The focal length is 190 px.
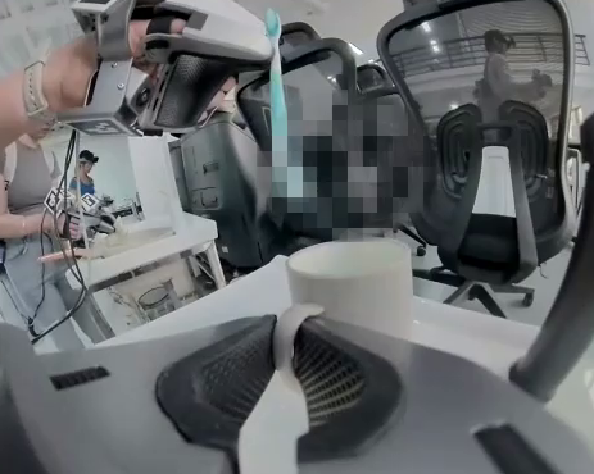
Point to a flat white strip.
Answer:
(268,438)

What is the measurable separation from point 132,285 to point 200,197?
2.186ft

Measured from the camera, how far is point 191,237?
567 millimetres

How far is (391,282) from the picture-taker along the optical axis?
0.312 ft

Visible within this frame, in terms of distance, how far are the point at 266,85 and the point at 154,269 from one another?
0.752 metres

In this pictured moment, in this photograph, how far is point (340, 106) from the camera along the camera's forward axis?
0.548m

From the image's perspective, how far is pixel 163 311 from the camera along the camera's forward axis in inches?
43.78

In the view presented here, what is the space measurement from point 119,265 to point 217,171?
647mm

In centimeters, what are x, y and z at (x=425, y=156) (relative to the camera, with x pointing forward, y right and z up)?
(49.8, 38.9, 23.4)

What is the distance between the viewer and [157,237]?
60.7 cm

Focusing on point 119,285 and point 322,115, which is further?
point 322,115

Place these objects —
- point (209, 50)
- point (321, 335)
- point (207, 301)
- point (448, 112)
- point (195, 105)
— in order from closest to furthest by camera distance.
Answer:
point (321, 335)
point (209, 50)
point (195, 105)
point (207, 301)
point (448, 112)

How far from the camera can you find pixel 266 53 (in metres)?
0.121

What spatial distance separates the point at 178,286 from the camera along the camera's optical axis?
44.22 inches

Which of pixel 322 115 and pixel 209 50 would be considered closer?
pixel 209 50

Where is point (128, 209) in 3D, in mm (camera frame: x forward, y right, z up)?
(1362, -1493, 224)

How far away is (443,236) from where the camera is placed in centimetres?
45.9

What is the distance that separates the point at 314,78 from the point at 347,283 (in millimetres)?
684
